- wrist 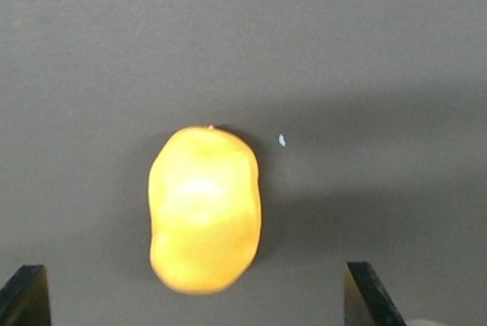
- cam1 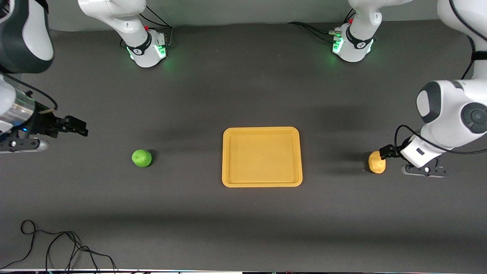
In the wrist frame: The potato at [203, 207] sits 26.2 centimetres from the camera.
